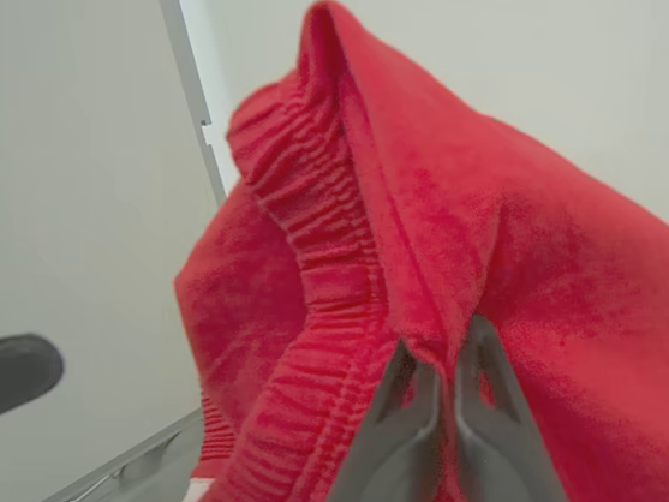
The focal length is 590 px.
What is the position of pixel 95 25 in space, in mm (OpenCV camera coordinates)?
(-287, -275, 837)

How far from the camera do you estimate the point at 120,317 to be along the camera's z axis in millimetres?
873

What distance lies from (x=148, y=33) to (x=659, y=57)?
657 millimetres

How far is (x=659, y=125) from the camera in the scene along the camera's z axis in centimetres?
51.2

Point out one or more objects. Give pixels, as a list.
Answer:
- red garment (590, 321)

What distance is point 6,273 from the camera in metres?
0.79

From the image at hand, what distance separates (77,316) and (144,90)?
309mm

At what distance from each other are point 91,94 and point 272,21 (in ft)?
0.82

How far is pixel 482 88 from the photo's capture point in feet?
2.15

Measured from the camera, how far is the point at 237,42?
946 millimetres

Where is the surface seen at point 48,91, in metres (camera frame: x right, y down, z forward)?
(-0.331, -0.186, 0.807)

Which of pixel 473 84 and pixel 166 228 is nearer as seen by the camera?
pixel 473 84

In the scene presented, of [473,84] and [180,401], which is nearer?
[473,84]

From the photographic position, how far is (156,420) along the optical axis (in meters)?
0.93

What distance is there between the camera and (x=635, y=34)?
0.51 meters

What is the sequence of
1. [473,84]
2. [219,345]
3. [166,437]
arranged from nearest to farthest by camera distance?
[219,345]
[473,84]
[166,437]

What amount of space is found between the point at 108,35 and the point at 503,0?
50.9cm

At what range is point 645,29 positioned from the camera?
0.50 m
